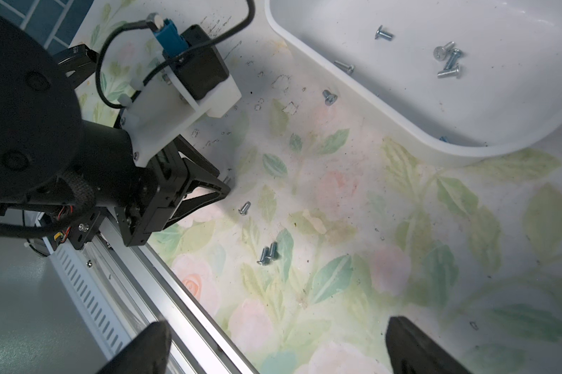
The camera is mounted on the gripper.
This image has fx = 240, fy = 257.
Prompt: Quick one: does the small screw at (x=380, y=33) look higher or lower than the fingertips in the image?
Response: higher

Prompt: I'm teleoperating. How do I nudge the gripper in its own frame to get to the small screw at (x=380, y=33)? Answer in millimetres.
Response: 111 mm to the right, 114 mm up, 227 mm forward

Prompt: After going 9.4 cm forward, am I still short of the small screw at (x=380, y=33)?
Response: yes

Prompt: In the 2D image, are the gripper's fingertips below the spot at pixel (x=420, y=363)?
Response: no

